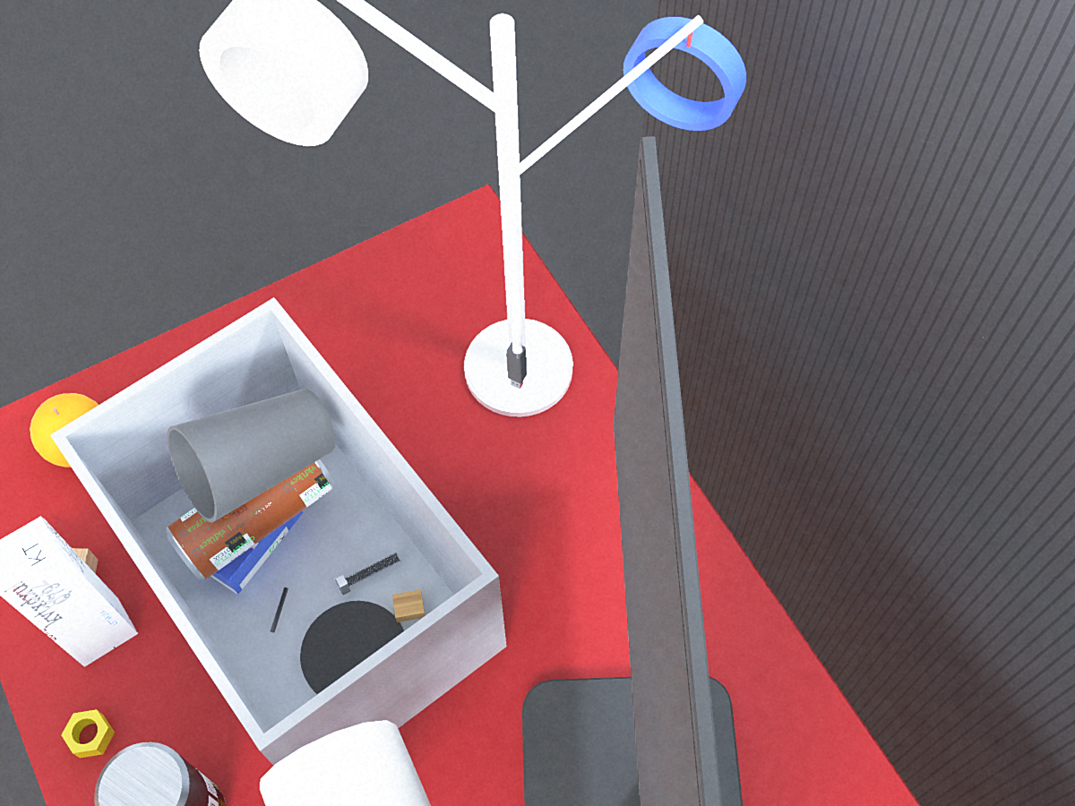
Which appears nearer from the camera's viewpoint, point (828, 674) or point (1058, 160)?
point (1058, 160)

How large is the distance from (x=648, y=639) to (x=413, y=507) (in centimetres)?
28.9

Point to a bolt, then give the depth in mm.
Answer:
(365, 573), 1054 mm

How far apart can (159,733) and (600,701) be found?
1.175ft

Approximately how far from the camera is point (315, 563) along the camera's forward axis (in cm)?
107.1

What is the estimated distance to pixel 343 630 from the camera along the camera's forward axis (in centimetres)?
103.9

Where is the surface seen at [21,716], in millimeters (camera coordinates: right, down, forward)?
(-421, 256, 1015)

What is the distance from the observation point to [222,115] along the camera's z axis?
2.124 meters

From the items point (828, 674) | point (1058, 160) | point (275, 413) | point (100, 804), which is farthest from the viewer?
point (828, 674)

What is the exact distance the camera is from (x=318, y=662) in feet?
3.367

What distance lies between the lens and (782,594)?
1.629 metres

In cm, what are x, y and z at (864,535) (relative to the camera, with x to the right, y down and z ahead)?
(34.5, 14.0, 131.6)

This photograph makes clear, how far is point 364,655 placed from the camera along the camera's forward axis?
1.028 metres

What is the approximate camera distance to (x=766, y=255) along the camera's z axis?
4.011ft

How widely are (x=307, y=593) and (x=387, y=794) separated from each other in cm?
40.2

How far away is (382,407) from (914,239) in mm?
487

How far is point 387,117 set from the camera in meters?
2.117

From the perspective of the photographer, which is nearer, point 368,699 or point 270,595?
point 368,699
